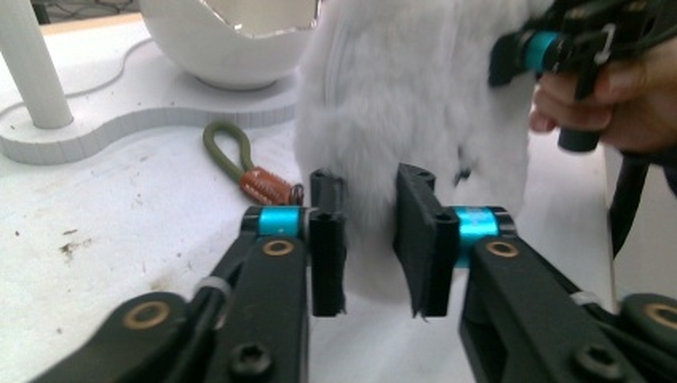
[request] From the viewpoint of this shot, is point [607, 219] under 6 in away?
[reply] no
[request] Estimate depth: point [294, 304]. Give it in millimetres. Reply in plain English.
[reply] Point [294, 304] is at a depth of 57 mm.
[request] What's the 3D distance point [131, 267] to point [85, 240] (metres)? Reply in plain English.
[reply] Measured in 3D, the distance from point [131, 267] to point [85, 240] is 0.030 m.
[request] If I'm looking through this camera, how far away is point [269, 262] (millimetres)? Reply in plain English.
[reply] The estimated depth of point [269, 262] from the camera is 68 mm.
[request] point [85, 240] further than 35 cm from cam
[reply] no
